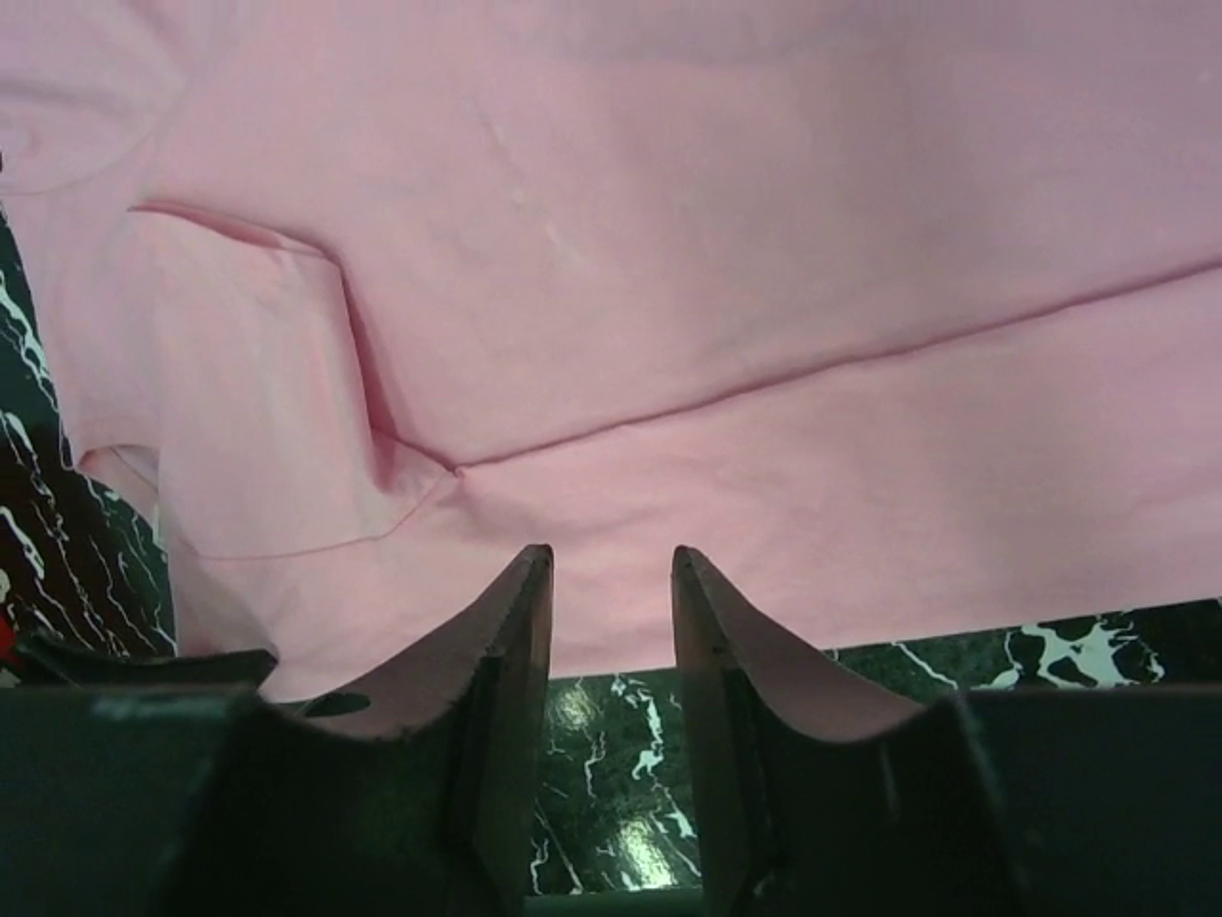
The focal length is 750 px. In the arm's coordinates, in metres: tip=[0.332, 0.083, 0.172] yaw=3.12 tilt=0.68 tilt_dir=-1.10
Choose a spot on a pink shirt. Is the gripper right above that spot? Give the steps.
Pink shirt: at (829, 295)
Spot straight below the gripper: (758, 409)
Offset right in the picture ≈ 0.024 m
Offset up in the picture ≈ 0.044 m
Picture right, in the arm's axes = (cos(yaw), sin(yaw)) = (cos(3.12), sin(3.12)) = (-1.000, 0.022)
Picture up, in the arm's axes = (-sin(yaw), cos(yaw)) = (-0.022, -1.000)
Move = offset right * picture right + offset up * picture up = 0.024 * (-1.000, 0.022) + 0.044 * (-0.022, -1.000) = (-0.025, -0.043) m
Target = tip + move = (0.332, 0.083) + (-0.025, -0.043) = (0.307, 0.040) m
Distance to move = sqrt((-0.025)^2 + (-0.043)^2) = 0.050 m
Lined up (within 0.02 m)? 0.050 >= 0.02, so no
